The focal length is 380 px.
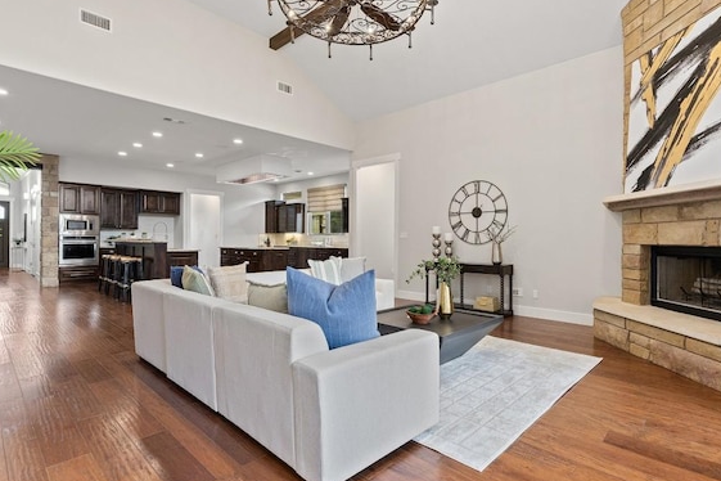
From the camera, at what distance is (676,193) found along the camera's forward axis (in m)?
2.98

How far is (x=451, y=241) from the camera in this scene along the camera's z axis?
18.5 ft

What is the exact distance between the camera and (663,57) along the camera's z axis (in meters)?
3.43

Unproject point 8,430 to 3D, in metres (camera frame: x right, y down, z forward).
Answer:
(-1.96, 1.06, 2.25)

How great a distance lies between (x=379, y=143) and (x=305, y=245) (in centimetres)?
415

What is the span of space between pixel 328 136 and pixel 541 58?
140 inches

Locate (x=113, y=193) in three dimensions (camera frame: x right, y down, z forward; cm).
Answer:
(-583, -112, 938)

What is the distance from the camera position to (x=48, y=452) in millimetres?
2017

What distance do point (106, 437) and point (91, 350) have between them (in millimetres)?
1990

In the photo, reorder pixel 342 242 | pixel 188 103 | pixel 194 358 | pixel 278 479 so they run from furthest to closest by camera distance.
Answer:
pixel 342 242, pixel 188 103, pixel 194 358, pixel 278 479

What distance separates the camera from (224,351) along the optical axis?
223cm

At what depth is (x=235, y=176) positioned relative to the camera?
28.0ft

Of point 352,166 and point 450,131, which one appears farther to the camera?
point 352,166

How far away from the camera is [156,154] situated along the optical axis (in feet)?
26.3

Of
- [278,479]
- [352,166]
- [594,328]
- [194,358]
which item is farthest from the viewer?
[352,166]

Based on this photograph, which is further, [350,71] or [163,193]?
[163,193]

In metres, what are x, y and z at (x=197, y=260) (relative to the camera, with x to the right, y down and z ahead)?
(-3.23, 0.39, 7.78)

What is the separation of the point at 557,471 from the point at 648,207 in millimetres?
2999

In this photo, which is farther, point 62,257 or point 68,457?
point 62,257

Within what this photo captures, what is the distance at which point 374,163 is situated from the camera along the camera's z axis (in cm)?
702

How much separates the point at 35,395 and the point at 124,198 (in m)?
7.93

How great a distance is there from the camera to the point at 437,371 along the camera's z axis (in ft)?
6.96

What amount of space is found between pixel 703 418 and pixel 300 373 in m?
2.48
